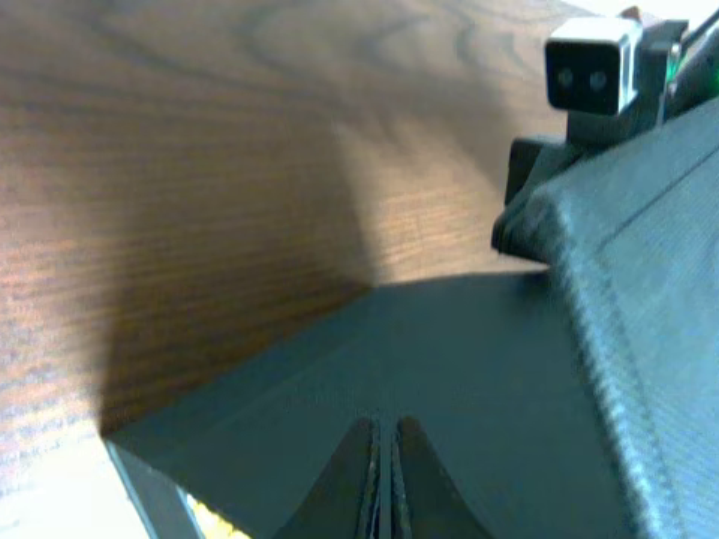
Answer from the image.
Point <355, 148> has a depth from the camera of 37.2 centimeters.
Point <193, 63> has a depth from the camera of 29.5 centimeters.
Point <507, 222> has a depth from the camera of 23.0 centimeters.
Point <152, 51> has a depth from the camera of 28.0 centimeters.
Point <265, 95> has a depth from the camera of 32.5 centimeters.
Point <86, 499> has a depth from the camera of 23.9 centimeters.
